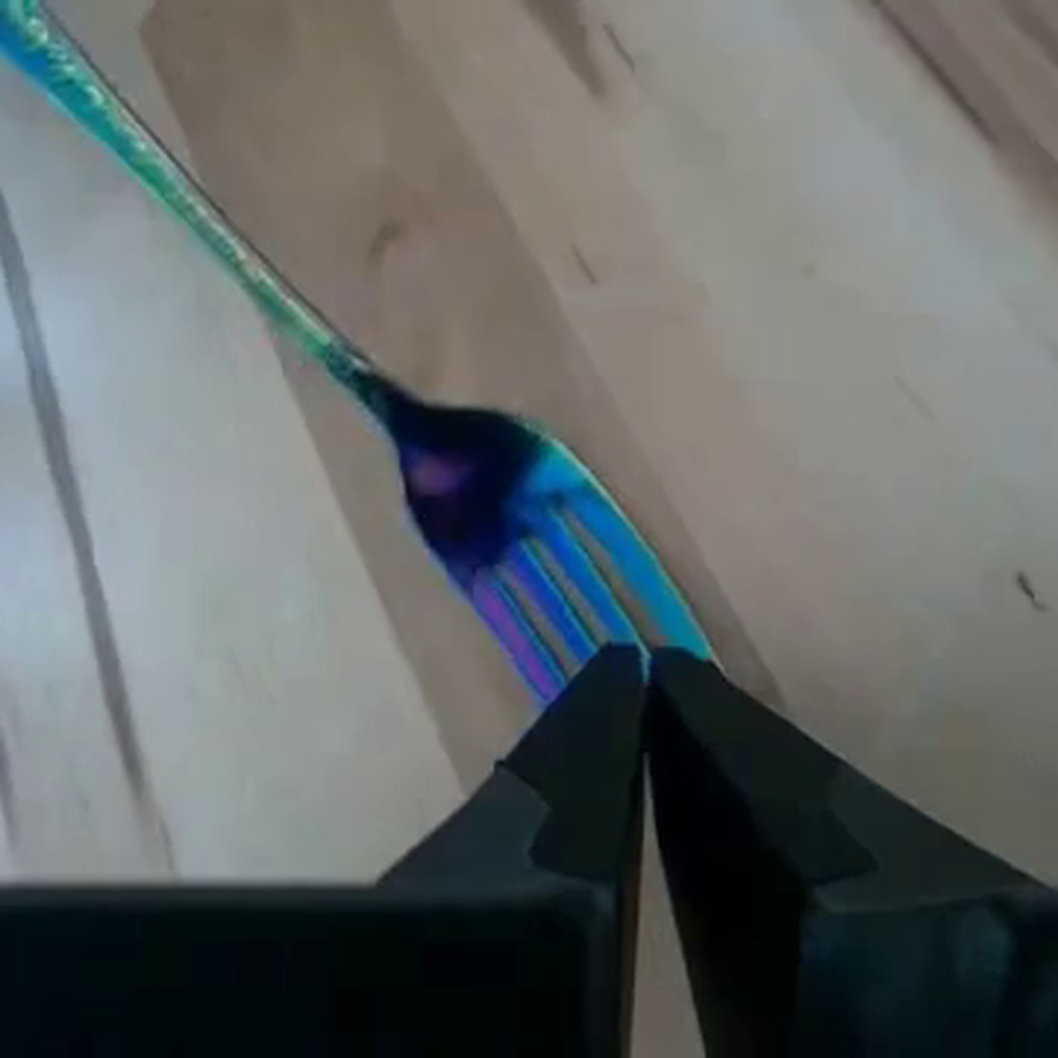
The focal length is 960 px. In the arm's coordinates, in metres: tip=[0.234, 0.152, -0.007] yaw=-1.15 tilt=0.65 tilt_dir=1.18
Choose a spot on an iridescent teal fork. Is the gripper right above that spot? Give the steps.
Iridescent teal fork: at (536, 542)
Where the gripper would land: (679, 683)
Gap right in the image: about -0.020 m
Gap up in the image: about 0.018 m
Image right, in the arm's axes = (cos(yaw), sin(yaw)) = (cos(-1.15), sin(-1.15)) = (0.408, -0.913)
Image up, in the arm's axes = (-sin(yaw), cos(yaw)) = (0.913, 0.408)
Move = gap right * image right + gap up * image up = -0.020 * (0.408, -0.913) + 0.018 * (0.913, 0.408) = (0.008, 0.026) m
New position = tip + move = (0.234, 0.152) + (0.008, 0.026) = (0.242, 0.178) m
Length of the move = sqrt(0.008^2 + 0.026^2) = 0.027 m
Lined up (within 0.02 m)? 0.027 >= 0.02, so no
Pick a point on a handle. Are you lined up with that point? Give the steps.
Handle: at (39, 45)
Where the gripper would land: (679, 683)
Gap right in the image: about -0.134 m
Gap up in the image: about 0.121 m
Image right, in the arm's axes = (cos(yaw), sin(yaw)) = (cos(-1.15), sin(-1.15)) = (0.408, -0.913)
Image up, in the arm's axes = (-sin(yaw), cos(yaw)) = (0.913, 0.408)
Move = gap right * image right + gap up * image up = -0.134 * (0.408, -0.913) + 0.121 * (0.913, 0.408) = (0.056, 0.172) m
New position = tip + move = (0.234, 0.152) + (0.056, 0.172) = (0.290, 0.324) m
Length of the move = sqrt(0.056^2 + 0.172^2) = 0.181 m
Lined up (within 0.02 m)? 0.181 >= 0.02, so no
